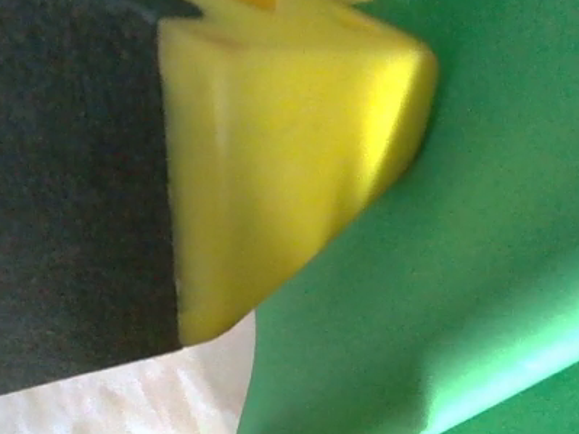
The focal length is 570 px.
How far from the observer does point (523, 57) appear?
68 mm

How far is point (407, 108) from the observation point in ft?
0.224

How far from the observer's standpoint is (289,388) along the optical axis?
9.4 centimetres

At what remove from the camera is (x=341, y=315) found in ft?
0.283

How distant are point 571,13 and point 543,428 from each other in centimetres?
5.0

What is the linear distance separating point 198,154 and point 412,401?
0.051 m

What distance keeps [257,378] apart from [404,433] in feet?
0.098

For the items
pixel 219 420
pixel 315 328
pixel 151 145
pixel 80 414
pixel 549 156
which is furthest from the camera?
pixel 80 414

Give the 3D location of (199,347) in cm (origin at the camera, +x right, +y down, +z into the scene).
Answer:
(-1.9, 2.7, 11.6)

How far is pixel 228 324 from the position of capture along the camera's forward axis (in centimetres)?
6.2

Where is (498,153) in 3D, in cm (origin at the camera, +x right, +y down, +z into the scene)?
(2.5, -0.7, 7.1)

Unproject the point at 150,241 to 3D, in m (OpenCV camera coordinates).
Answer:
(-0.013, 0.002, 0.052)

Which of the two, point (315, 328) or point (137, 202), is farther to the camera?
point (315, 328)

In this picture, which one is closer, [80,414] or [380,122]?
[380,122]

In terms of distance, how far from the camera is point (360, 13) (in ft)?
0.217

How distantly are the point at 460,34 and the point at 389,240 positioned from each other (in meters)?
0.027

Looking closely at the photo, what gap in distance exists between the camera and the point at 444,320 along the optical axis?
7.5 centimetres

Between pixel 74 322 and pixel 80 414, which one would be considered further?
pixel 80 414

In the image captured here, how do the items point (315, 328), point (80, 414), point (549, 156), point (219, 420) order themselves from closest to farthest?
point (549, 156) → point (315, 328) → point (219, 420) → point (80, 414)

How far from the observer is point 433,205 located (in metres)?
0.076

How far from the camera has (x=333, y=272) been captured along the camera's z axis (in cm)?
8.7

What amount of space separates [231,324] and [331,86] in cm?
2.7

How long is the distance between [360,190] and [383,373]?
1.13 inches
